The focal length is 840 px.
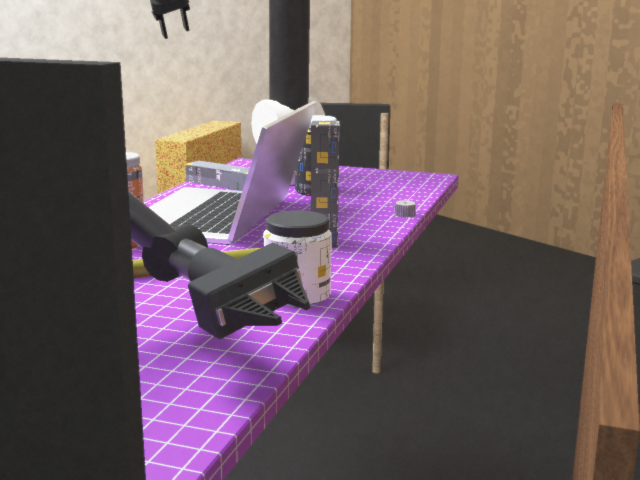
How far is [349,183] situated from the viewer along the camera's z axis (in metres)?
1.73

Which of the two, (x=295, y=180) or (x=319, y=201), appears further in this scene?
(x=295, y=180)

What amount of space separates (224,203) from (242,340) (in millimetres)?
585

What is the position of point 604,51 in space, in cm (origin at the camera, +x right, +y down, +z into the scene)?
(129.9, -86.1, 382.4)

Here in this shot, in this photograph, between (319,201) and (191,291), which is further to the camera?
(319,201)

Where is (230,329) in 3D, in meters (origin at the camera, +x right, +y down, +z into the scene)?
(-0.089, 0.089, 0.829)

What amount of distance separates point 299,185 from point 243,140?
3.19m

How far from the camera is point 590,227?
13.282 ft

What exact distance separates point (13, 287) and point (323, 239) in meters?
0.54

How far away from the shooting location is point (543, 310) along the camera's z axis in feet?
11.09

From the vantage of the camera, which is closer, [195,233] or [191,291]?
[191,291]

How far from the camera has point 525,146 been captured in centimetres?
425.2

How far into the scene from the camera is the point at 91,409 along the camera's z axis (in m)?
0.55

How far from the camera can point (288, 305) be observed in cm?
105.4

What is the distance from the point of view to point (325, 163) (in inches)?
49.68

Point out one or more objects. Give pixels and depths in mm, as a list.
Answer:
- laptop [257, 189]: 1333 mm
- box [216, 175]: 1680 mm

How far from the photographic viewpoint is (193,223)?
4.534 feet

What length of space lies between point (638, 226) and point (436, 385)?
5.402 feet
